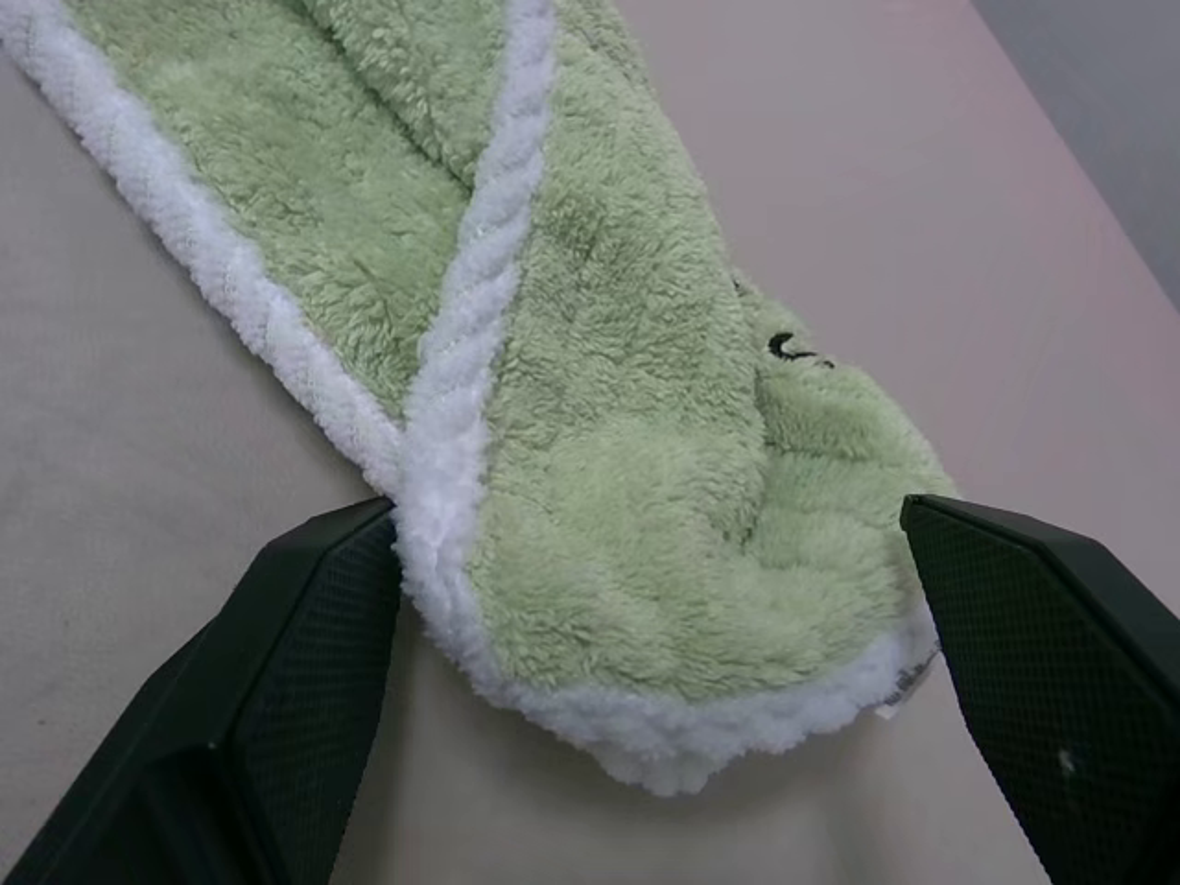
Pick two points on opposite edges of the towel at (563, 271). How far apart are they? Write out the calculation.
Real size: about 6.7 cm
Endpoints: (332, 440), (696, 174)
Size in pixels = sqrt((696 - 332)^2 + (440 - 174)^2) = 451 px
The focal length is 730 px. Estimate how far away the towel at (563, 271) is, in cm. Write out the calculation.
Depth = focal length * real size / size in pixels = 730 * 6.7 / 451 = 10.8 cm
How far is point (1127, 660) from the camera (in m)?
0.06
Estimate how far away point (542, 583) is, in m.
0.09
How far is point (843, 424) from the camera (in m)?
0.11
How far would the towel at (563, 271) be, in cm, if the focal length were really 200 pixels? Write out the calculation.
Depth = focal length * real size / size in pixels = 200 * 6.7 / 451 = 3.0 cm
